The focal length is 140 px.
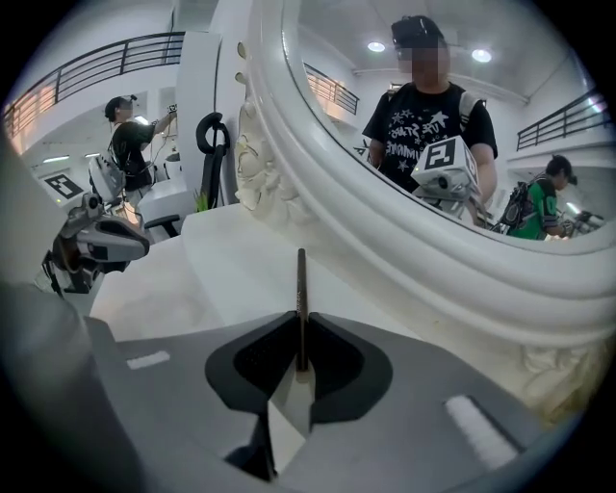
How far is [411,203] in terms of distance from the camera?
0.078m

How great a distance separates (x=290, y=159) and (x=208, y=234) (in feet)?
0.599

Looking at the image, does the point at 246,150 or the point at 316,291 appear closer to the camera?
the point at 316,291

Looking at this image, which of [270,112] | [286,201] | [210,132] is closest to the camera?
[270,112]

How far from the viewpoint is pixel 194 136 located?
682 millimetres

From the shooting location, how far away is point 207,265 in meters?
0.155

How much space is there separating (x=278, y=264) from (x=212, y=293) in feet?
0.260

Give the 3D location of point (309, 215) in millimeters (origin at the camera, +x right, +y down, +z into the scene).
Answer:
(4, -29, 152)

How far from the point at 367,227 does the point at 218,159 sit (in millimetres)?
523

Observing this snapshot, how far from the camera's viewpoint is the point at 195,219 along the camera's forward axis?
257 mm

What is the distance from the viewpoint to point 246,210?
27.5cm

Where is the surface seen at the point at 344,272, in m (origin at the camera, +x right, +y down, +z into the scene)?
(0.038, 0.031, 0.142)

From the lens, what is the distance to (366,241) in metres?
0.097

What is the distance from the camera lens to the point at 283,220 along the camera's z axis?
0.648ft

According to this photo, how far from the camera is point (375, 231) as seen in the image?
8.8cm

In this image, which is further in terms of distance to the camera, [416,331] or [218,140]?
[218,140]

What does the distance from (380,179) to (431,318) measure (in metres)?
0.112

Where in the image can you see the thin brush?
(299, 289)
